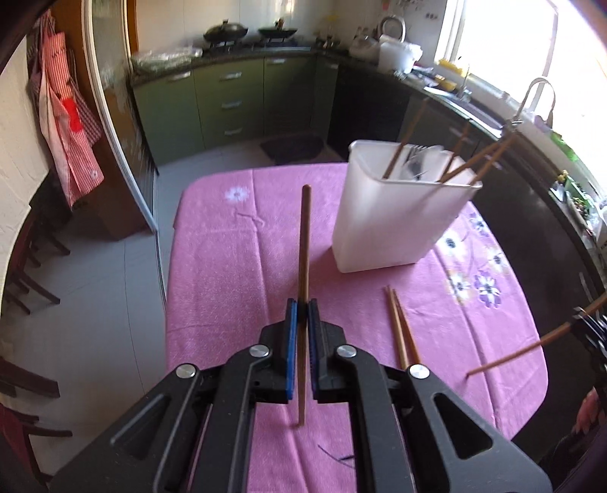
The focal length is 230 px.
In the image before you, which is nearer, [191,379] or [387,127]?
[191,379]

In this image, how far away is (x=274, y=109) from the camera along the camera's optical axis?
152.1 centimetres

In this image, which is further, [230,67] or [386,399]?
[230,67]

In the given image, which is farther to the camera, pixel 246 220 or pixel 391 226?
pixel 246 220

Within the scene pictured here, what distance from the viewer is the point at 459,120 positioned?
665 millimetres

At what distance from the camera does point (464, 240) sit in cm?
35.4

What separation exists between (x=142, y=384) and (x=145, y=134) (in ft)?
4.922

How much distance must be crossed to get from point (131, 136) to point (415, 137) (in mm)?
1520

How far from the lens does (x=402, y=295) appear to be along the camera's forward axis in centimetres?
28.7

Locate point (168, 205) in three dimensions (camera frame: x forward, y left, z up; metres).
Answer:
(1.316, 0.851, 0.279)

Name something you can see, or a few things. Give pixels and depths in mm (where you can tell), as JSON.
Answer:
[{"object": "pink tablecloth", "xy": [228, 266], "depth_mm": 296}, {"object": "brown chopstick", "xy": [304, 243]}, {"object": "white utensil holder", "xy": [395, 216], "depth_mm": 209}, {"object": "tiled floor", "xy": [95, 303]}]

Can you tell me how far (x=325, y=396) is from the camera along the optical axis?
0.221 ft

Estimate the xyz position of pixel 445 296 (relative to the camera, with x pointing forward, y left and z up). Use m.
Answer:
(0.288, -0.211, -0.070)

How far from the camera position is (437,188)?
0.180 meters

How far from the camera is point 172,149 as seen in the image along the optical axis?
140.4 centimetres

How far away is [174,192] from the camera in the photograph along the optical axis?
1.387 m

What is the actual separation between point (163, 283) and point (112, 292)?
343 mm

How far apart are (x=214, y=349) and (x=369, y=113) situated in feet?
4.423
